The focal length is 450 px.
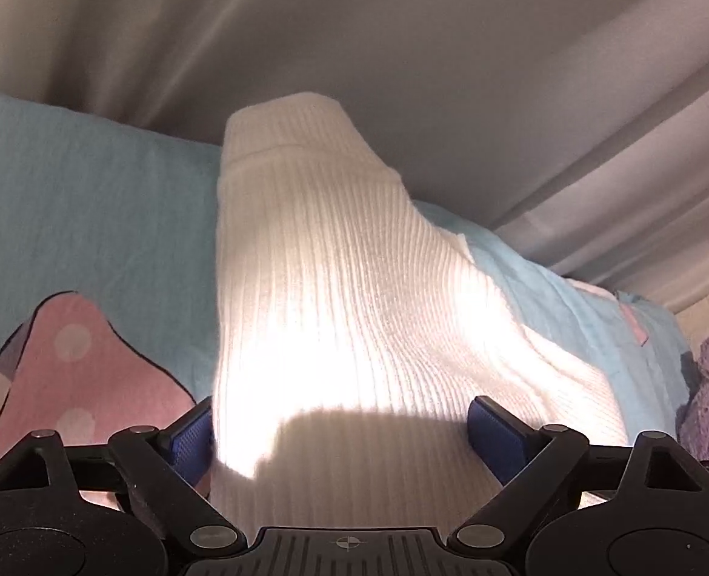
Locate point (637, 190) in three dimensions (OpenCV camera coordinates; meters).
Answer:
(0.286, -0.100, 0.394)

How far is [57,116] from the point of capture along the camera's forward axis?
0.171m

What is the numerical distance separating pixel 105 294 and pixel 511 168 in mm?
343

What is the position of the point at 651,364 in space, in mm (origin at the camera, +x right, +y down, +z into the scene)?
(280, 70, 364)

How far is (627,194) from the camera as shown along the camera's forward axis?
40.0cm

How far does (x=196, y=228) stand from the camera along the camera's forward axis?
0.193 m

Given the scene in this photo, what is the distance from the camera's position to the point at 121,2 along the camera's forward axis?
0.668ft

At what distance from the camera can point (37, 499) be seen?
5.9cm

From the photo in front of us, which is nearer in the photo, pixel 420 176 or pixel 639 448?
pixel 639 448

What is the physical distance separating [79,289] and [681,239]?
65.3 centimetres

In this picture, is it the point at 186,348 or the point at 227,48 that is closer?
the point at 186,348

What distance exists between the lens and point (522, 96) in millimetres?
309

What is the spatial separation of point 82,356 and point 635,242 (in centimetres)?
57.9

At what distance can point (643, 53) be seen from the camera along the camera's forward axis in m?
0.264

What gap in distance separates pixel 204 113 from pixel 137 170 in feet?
0.412

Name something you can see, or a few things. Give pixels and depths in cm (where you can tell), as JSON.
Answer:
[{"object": "pink mushroom", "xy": [85, 375], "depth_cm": 12.5}, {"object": "white ribbed garment", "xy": [339, 284]}]

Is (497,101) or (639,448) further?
(497,101)

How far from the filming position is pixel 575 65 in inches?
11.10
